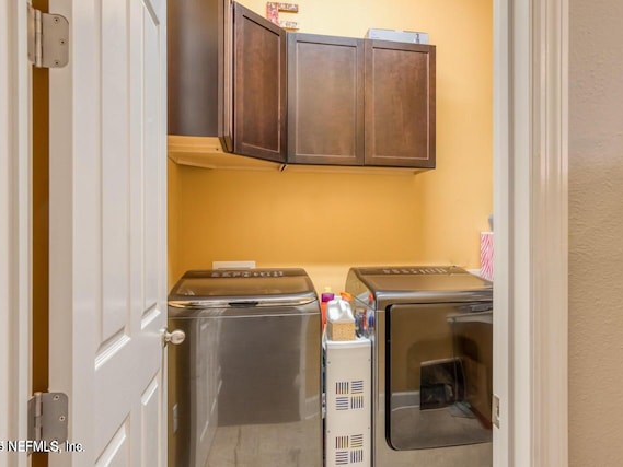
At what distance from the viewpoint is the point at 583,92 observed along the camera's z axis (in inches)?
24.9

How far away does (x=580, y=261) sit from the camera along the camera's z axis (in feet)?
2.08

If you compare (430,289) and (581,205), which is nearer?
(581,205)

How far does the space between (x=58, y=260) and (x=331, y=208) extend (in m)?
1.76

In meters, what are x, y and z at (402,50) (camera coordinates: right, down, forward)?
(0.51, -1.02, 1.93)

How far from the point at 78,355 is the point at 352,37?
2085mm

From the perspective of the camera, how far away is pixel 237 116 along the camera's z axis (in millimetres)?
1577

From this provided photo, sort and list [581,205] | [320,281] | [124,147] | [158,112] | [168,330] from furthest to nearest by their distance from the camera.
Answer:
[320,281], [168,330], [158,112], [124,147], [581,205]

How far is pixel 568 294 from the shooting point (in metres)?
0.63

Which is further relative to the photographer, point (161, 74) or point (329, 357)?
point (329, 357)

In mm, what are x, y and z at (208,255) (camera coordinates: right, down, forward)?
(-628, 134, 2122)

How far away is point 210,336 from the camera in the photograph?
143 centimetres

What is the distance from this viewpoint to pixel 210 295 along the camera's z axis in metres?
1.49

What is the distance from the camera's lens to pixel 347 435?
154 cm

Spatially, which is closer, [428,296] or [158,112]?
[158,112]

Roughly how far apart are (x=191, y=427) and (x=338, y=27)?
2.32 metres

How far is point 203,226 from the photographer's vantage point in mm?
2115

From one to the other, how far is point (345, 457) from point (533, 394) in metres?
1.20

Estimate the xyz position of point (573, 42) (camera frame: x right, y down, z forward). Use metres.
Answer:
(0.47, -0.35, 0.62)

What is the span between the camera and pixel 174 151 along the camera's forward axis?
1720 millimetres

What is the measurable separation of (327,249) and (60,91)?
69.9 inches

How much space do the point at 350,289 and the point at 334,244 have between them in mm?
334

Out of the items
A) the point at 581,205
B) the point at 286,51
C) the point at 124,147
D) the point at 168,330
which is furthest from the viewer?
the point at 286,51
